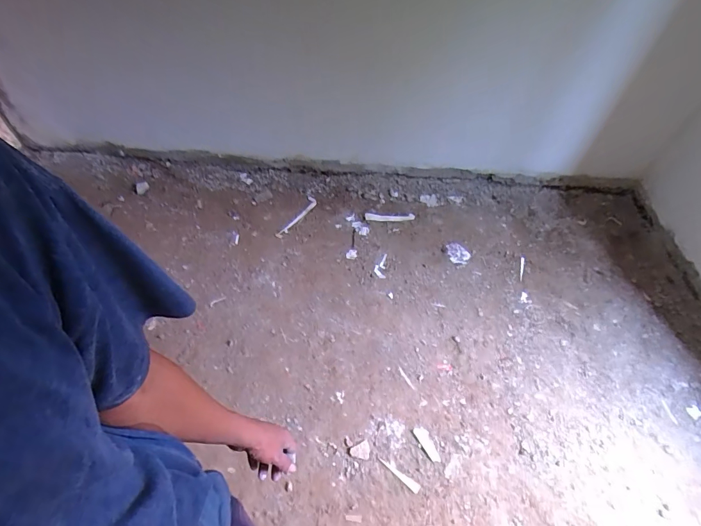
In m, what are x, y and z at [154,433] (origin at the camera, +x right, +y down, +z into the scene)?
(-0.223, 0.193, 0.447)

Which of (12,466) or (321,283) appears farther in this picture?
(321,283)

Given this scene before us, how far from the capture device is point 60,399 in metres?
0.248

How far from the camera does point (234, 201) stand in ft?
5.548

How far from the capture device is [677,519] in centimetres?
118.8

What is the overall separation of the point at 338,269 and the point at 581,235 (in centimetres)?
113.3

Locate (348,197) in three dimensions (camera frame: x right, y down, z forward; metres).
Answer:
(-0.010, -0.303, 1.817)

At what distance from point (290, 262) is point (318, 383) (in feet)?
1.689

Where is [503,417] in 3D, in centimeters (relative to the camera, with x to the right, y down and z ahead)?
(51.6, 52.1, 133.2)

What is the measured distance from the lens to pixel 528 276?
1.689m

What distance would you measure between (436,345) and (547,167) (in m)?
1.093

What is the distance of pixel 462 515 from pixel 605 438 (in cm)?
57.5

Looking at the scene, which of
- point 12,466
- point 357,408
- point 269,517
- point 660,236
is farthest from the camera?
point 660,236

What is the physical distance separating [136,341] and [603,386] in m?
1.575

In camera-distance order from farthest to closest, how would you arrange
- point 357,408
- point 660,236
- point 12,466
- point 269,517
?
point 660,236 → point 357,408 → point 269,517 → point 12,466

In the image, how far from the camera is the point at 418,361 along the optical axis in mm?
1435

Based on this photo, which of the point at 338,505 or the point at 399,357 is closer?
the point at 338,505

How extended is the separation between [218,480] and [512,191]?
1.809m

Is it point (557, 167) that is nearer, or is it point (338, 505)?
point (338, 505)

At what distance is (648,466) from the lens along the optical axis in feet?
4.173

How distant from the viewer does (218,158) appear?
5.739ft

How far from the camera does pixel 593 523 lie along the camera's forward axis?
1167mm

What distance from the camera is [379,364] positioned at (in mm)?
1426
